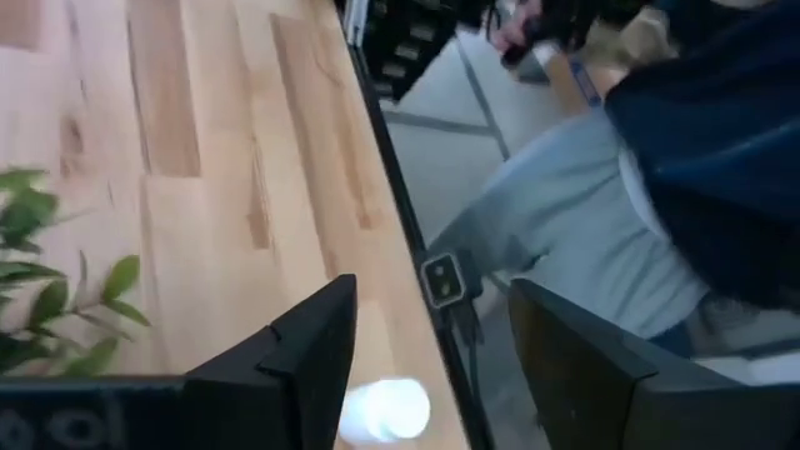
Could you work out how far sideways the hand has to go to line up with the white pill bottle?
20 mm to the left, more or less.

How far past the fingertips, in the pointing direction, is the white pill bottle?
Still 108 mm.

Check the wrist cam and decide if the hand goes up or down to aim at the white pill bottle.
In the picture, down.

